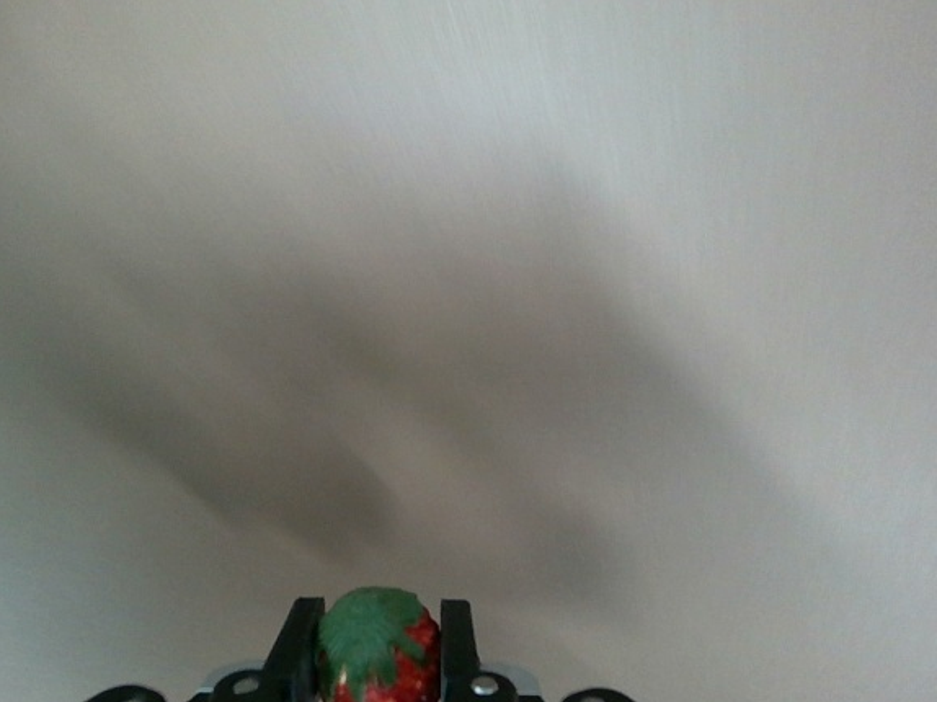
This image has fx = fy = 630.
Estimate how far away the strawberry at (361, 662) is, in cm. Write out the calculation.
Physical size ≈ 2.5 cm
Edge pixels: (319, 662), (438, 662)
Size in pixels = 438 − 319 = 119 px
Depth = focal length × physical size / size in pixels = 630 × 2.5 / 119 = 13.2 cm
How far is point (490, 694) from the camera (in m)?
0.11
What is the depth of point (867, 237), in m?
0.14
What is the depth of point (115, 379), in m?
0.17
